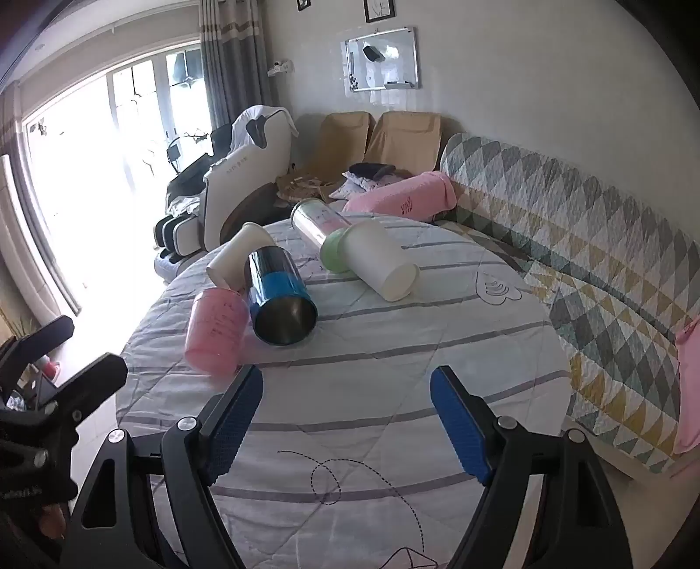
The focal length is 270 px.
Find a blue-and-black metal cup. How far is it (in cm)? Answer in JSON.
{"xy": [283, 309], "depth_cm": 25.2}
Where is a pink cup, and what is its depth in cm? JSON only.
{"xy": [219, 317], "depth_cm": 22.9}
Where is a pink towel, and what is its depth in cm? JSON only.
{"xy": [421, 196], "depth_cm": 107.3}
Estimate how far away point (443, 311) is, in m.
0.286
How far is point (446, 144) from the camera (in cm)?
116.1
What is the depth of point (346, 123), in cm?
167.6
